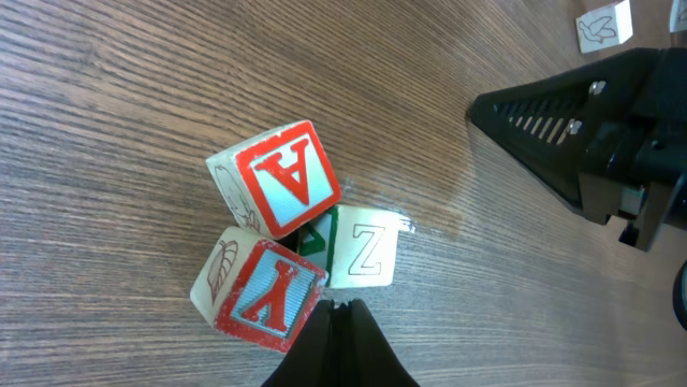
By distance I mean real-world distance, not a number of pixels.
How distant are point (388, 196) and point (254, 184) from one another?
0.09 m

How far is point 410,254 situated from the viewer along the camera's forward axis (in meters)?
0.19

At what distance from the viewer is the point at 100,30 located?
0.342 ft

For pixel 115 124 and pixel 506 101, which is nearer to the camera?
pixel 115 124

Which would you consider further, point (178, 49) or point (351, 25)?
point (351, 25)

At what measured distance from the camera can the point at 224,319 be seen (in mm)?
100

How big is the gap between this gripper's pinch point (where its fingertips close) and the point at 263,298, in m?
0.03

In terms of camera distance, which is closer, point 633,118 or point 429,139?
point 633,118

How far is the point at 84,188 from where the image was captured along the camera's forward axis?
0.10 meters

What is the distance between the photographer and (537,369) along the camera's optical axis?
10.92 inches

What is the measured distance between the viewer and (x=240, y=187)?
10.6cm

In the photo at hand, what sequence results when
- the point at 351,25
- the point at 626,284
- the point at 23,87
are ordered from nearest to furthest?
the point at 23,87, the point at 351,25, the point at 626,284

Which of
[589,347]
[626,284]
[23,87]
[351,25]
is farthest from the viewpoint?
[626,284]

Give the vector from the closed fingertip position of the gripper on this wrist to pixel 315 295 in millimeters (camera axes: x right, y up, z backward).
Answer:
(-9, 0, -22)

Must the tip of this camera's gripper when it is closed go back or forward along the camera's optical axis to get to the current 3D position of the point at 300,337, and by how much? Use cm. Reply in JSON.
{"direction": "back", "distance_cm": 2.4}

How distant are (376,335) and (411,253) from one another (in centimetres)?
12.0

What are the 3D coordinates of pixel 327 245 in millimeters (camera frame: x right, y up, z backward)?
(-6, -18, -125)

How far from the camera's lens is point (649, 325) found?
0.46 m

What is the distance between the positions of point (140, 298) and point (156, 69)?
0.07m

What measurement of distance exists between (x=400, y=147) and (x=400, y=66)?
1.63 inches

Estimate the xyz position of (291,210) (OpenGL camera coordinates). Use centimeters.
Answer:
(-1.7, -0.5, -11.1)

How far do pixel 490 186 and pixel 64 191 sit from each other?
0.718ft

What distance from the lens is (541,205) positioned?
0.27 m

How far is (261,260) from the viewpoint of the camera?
105 millimetres

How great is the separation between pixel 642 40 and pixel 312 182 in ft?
1.60

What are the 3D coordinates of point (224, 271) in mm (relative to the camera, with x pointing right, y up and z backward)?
(-37, -24, -109)

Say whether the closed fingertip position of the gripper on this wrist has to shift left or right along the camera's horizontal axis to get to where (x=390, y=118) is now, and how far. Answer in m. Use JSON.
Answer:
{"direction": "right", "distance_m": 0.024}
